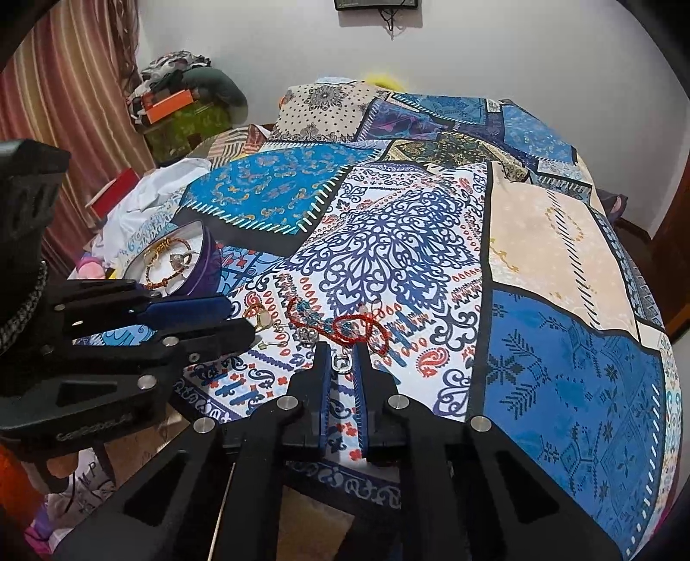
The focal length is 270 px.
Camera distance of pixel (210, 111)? 127.5 centimeters
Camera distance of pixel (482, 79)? 87.5 centimeters
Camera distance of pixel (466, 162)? 35.2 centimeters
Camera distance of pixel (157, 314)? 12.5 centimeters
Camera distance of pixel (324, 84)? 54.2 centimeters
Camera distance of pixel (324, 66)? 109.8 centimeters
